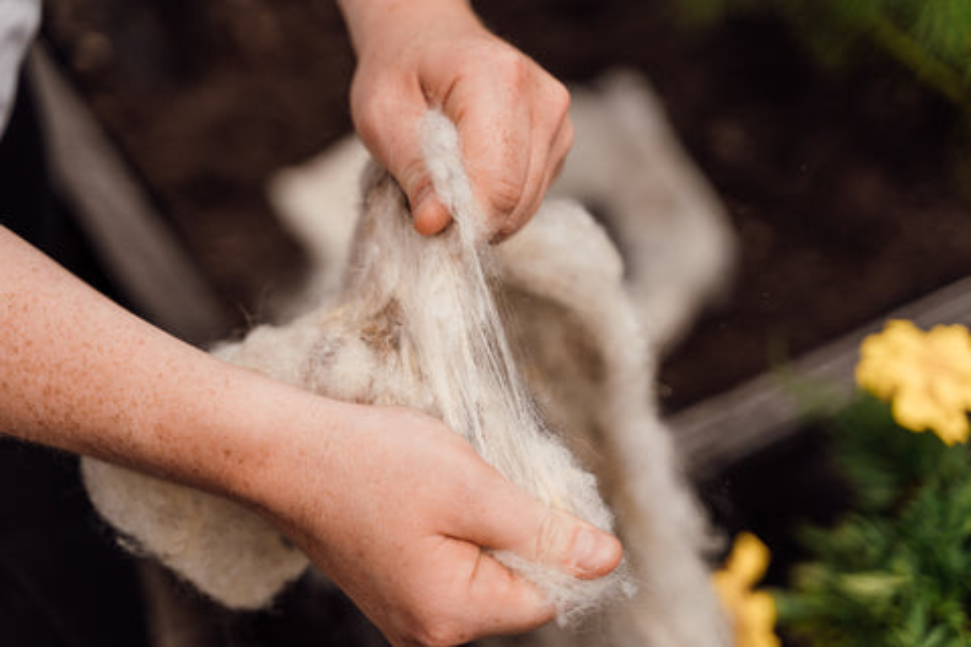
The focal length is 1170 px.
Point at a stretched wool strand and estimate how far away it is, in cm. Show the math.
Position in the image: (494, 379)
Endpoints: (425, 120), (579, 613)
Apparent size = √((579 - 425)² + (613 - 120)²) = 516 px
Actual size ≈ 20.0 cm
Depth = focal length · actual size / apparent size = 1170 · 20.0 / 516 = 45.3 cm
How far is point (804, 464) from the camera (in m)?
0.67
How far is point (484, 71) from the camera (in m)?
0.46
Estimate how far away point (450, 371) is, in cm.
45.4
